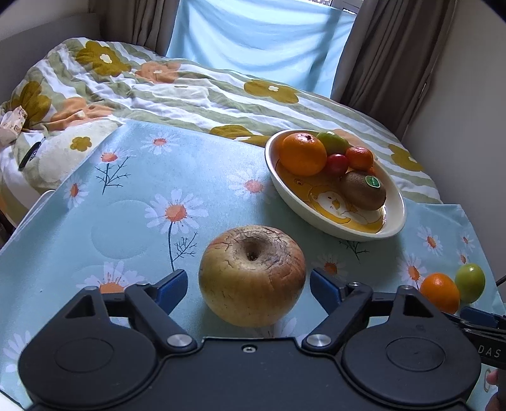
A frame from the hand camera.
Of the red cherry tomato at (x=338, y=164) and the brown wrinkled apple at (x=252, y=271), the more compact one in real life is the red cherry tomato.
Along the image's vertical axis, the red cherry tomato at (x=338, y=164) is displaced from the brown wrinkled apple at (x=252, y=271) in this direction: up.
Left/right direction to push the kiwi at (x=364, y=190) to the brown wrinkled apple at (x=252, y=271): left.
